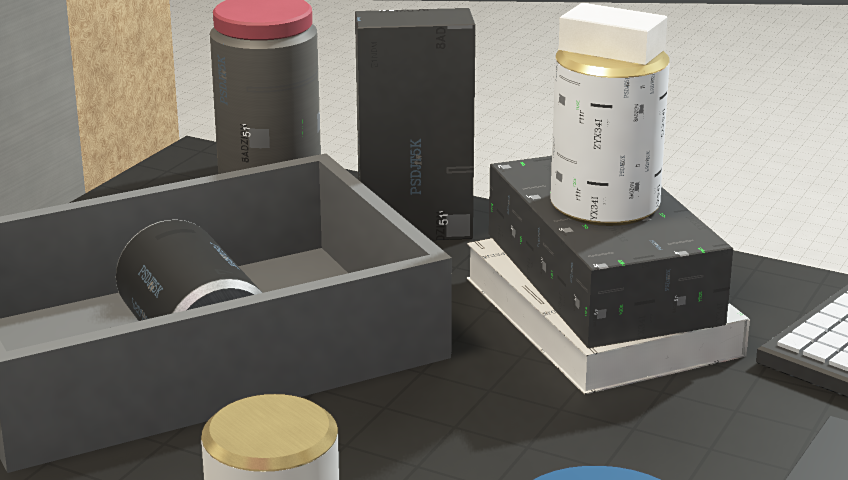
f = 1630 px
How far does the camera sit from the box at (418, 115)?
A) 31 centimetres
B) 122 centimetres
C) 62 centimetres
B)
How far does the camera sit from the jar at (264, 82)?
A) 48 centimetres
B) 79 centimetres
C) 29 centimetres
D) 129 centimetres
D)
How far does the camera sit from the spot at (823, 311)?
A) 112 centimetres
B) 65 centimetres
A)
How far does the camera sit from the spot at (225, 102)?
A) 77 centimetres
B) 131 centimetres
B)
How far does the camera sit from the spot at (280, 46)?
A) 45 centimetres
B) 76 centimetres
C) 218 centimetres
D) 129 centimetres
D)
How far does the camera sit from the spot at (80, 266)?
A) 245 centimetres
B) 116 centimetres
B)
